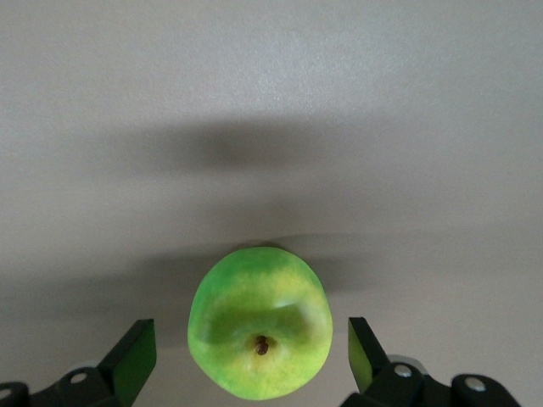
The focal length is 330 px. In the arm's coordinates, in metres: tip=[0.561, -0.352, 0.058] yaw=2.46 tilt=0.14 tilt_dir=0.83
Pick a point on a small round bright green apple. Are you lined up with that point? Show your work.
Small round bright green apple: at (260, 320)
Spot straight below the gripper: (251, 324)
Error right in the image ≈ 0.004 m
Error up in the image ≈ 0.003 m
Image right, in the arm's axes = (cos(yaw), sin(yaw)) = (cos(2.46), sin(2.46)) = (-0.777, 0.630)
Image up, in the arm's axes = (-sin(yaw), cos(yaw)) = (-0.630, -0.777)
Move = error right × image right + error up × image up = 0.004 × (-0.777, 0.630) + 0.003 × (-0.630, -0.777) = (-0.005, 0.000) m
Goal = tip + move = (0.561, -0.352) + (-0.005, 0.000) = (0.556, -0.352) m
Distance to move = √((-0.005)² + 0.000²) = 0.005 m
Lined up (within 0.02 m)? 0.005 < 0.02, so yes
